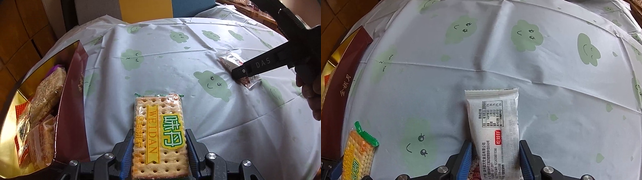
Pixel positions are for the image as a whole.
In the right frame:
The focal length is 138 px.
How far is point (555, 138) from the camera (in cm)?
12.1
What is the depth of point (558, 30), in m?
0.169
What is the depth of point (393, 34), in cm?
17.0
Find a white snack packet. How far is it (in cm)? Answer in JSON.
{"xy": [495, 136], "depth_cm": 11.4}
